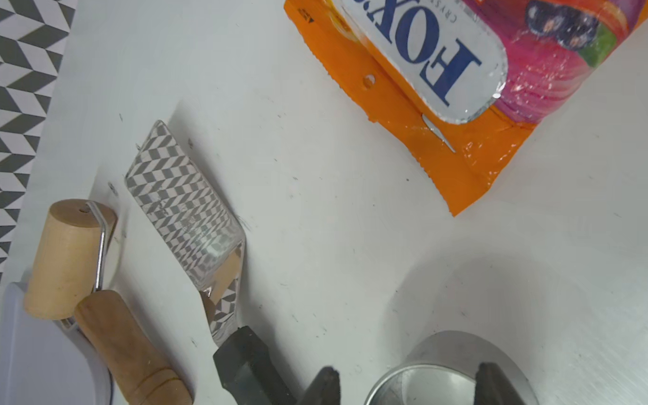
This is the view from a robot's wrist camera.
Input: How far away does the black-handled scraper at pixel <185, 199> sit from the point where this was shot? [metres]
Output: 0.227 m
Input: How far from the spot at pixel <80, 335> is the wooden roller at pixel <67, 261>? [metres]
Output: 0.084 m
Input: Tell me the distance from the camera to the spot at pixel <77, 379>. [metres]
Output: 0.338 m
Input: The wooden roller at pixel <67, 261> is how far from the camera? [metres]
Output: 0.289 m
